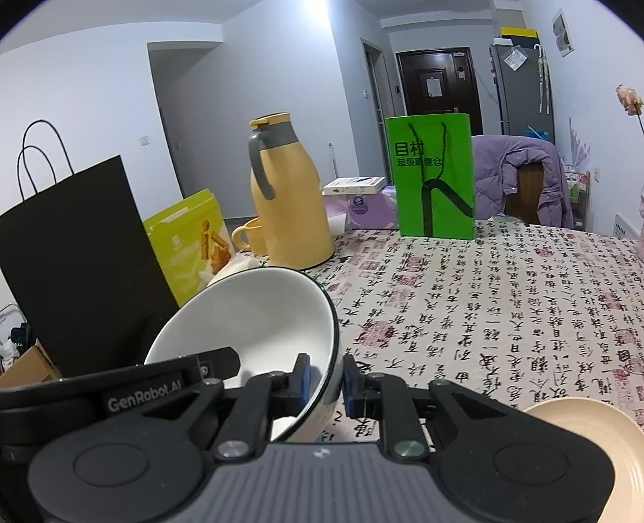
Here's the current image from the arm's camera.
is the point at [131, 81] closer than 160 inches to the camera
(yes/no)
Yes.
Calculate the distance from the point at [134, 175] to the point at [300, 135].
Roughly 68.3 inches in a straight line.
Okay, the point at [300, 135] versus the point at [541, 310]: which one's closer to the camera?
I'd say the point at [541, 310].
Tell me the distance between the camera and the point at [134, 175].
The depth is 84.3 inches.
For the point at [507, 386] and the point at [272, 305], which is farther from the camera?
The point at [507, 386] is the more distant one.
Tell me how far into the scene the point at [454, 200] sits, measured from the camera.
Its depth is about 22.9 inches.
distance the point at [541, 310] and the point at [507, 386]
~6.6 inches
